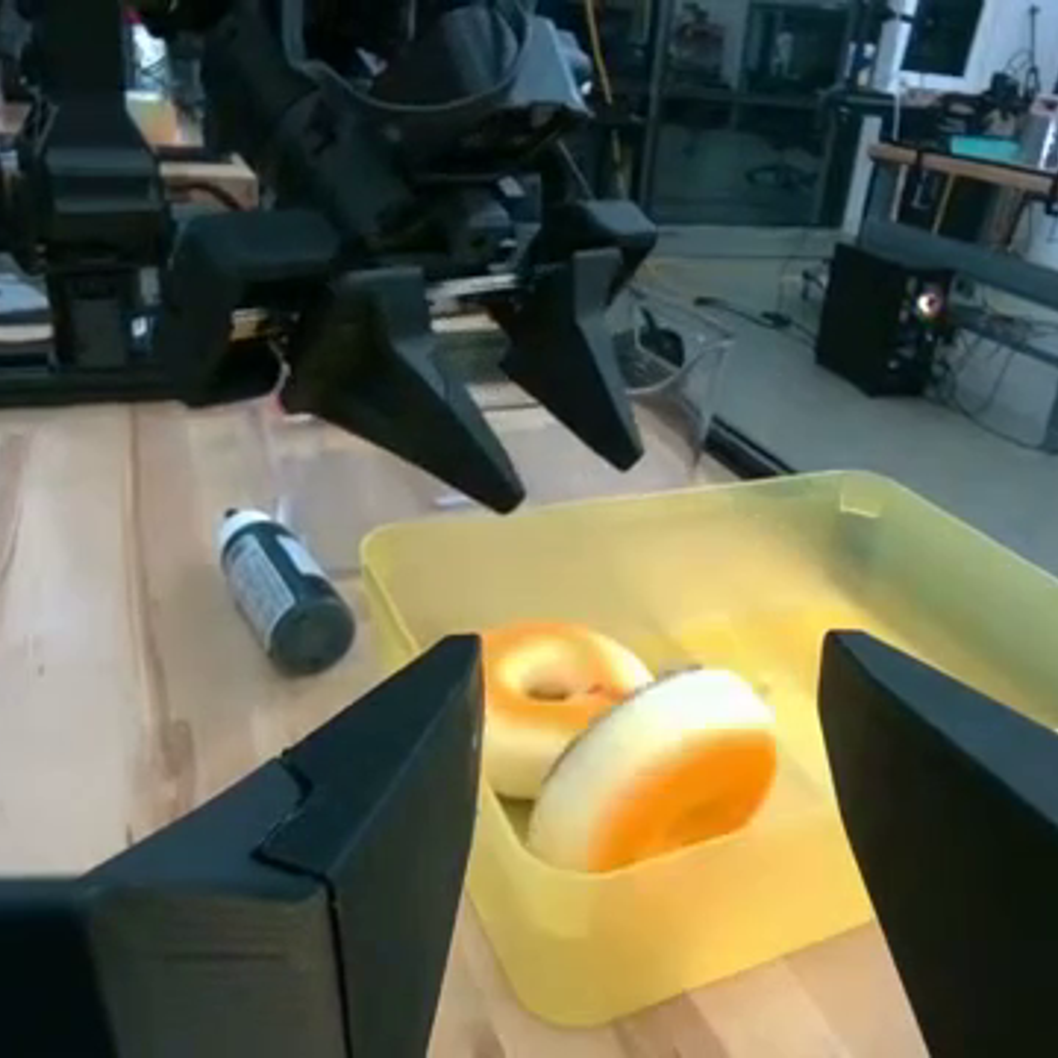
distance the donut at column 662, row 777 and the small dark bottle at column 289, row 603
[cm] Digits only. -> 19
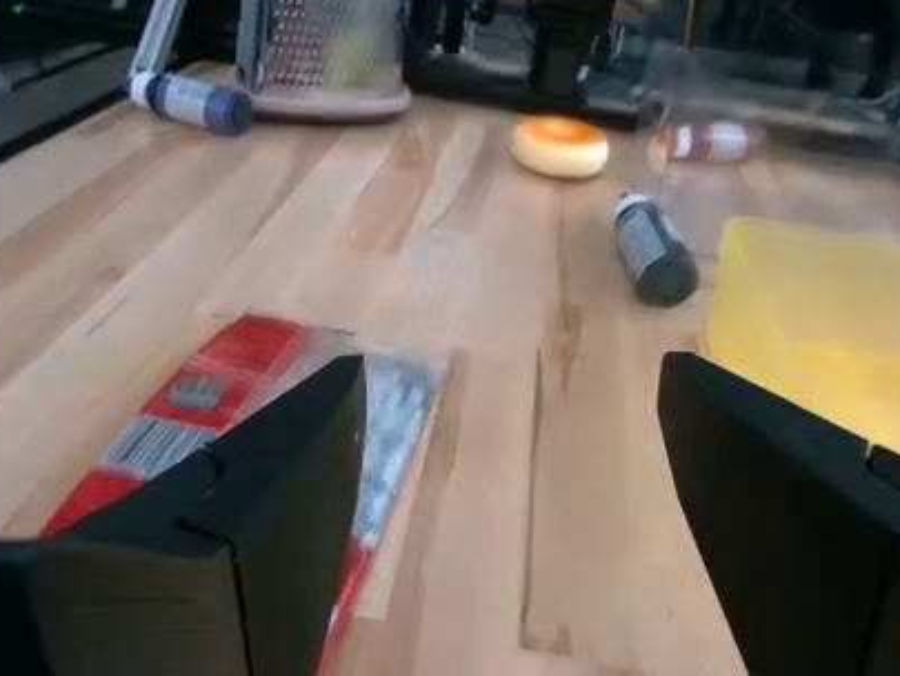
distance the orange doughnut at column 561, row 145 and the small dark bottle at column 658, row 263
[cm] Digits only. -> 19
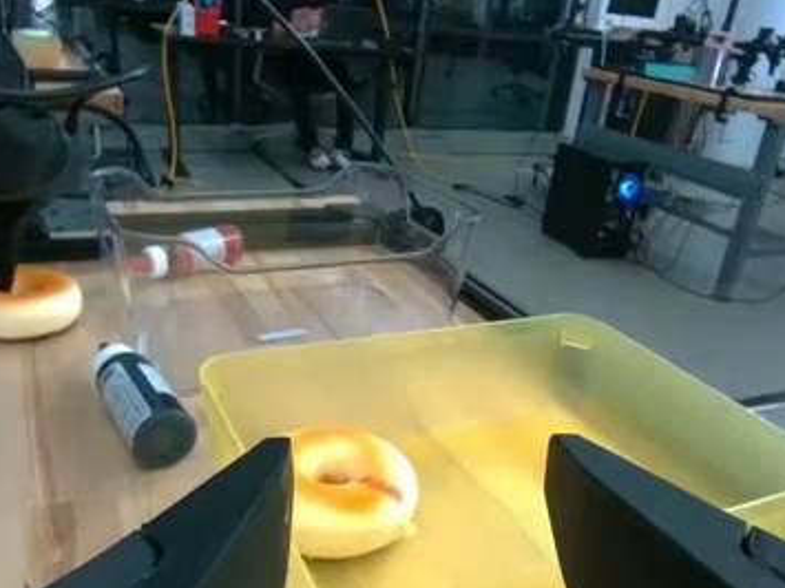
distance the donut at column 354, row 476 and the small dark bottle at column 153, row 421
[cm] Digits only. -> 11
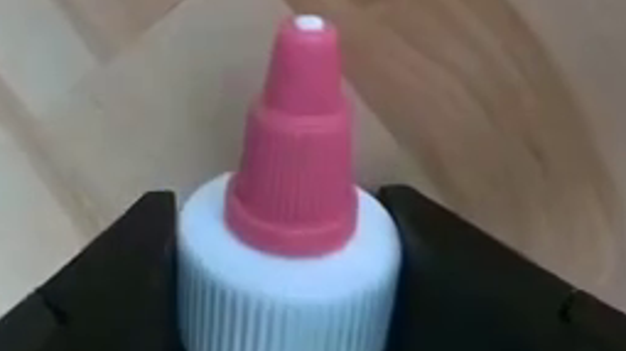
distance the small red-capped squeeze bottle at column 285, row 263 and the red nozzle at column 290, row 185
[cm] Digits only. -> 1
